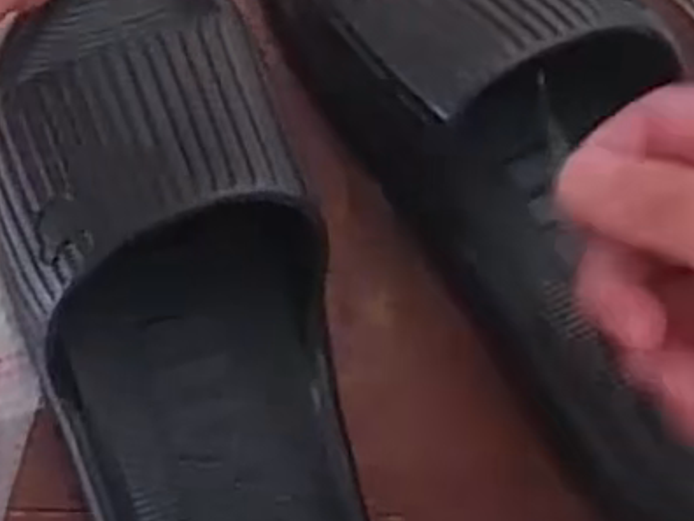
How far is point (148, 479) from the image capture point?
1.160 ft

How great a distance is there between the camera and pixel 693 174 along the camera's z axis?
309 millimetres

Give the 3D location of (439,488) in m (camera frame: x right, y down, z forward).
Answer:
(0.031, 0.082, 0.398)

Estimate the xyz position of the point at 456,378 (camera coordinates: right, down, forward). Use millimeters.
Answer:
(38, 43, 405)

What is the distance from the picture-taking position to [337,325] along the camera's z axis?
0.403 m

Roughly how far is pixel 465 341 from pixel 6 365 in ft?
0.543

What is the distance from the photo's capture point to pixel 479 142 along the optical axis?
15.89 inches

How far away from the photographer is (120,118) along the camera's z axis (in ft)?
1.266

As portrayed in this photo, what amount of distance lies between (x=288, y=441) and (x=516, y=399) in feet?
0.294

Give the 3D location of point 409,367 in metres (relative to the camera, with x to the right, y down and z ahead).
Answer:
(0.021, 0.039, 0.404)

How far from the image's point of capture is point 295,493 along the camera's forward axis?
1.181ft

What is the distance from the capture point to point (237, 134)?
0.387m

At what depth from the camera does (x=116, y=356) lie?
0.359 metres

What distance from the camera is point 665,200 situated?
309 millimetres
